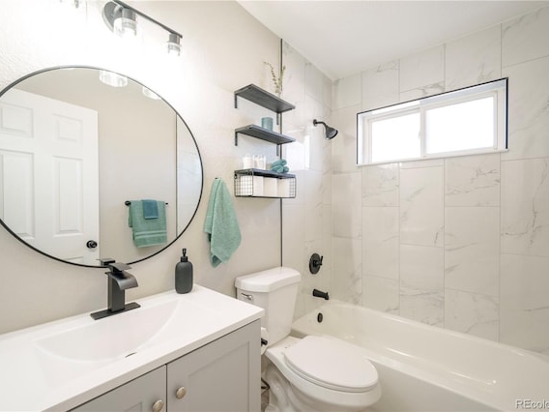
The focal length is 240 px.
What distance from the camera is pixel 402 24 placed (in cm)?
174

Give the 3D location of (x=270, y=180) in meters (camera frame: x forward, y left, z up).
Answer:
(1.57, 0.03, 0.17)

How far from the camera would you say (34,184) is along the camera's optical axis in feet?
2.68

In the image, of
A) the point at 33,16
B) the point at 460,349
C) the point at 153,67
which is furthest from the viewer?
the point at 460,349

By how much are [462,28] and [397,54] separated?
0.43 m

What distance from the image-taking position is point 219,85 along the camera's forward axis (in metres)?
1.44

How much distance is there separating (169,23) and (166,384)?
4.98 feet

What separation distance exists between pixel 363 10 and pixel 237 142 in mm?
1202

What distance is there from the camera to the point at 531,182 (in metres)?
1.63

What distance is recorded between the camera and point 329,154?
8.01 ft

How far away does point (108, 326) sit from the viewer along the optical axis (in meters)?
0.87

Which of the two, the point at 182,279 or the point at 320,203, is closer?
the point at 182,279

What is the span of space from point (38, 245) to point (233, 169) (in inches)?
37.4

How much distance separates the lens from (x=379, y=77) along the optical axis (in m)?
2.22

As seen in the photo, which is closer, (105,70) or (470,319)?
(105,70)

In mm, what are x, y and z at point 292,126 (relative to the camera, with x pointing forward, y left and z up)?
(1990, -141, 649)

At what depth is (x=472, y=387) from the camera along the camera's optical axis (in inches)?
63.9

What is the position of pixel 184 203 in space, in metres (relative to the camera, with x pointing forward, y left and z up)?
(1.24, 0.47, 0.01)

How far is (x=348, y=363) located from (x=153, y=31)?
1944 mm

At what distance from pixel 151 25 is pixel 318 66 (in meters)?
1.55

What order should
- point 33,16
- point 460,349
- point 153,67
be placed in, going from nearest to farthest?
point 33,16, point 153,67, point 460,349

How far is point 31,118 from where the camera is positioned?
812 mm
